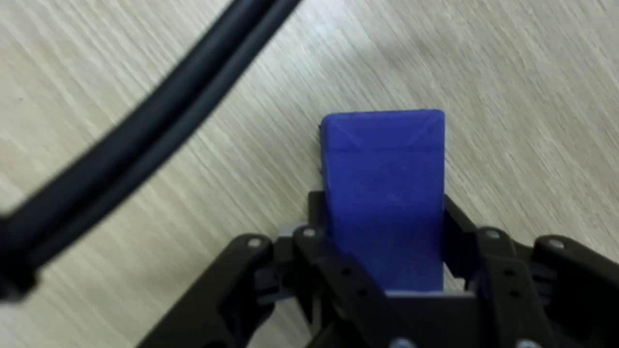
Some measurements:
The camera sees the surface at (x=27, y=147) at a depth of 16.6cm.
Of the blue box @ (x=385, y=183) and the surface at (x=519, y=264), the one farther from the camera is the blue box @ (x=385, y=183).
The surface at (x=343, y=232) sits 15.0cm from the camera.
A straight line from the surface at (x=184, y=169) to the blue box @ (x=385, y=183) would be 9.5cm long.
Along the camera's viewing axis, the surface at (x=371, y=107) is 17.0cm out.
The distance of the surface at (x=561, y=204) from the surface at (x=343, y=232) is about 11.6cm.
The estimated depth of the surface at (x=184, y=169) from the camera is 17.1cm.
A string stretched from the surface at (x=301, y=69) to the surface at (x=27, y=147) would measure 13.3cm.
